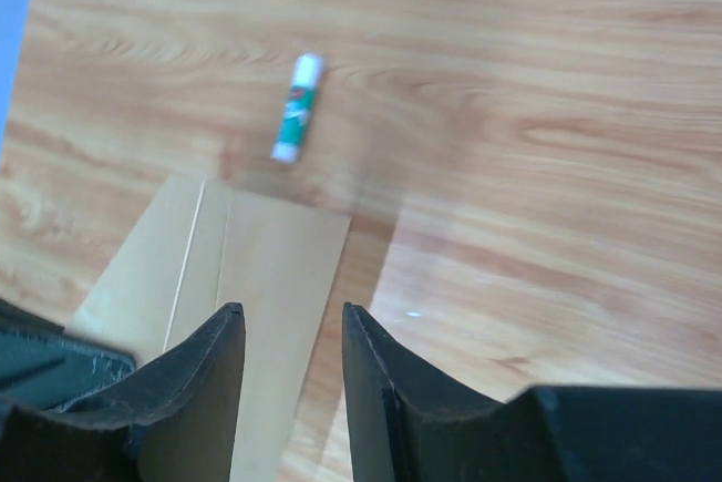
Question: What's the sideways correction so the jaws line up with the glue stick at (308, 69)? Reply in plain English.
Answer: The arm's lateral step to align the jaws with the glue stick is 1.8 cm right.

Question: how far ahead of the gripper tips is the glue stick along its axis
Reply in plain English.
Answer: Along the gripper's pointing direction, the glue stick lies ahead of the fingertips by 27.7 cm.

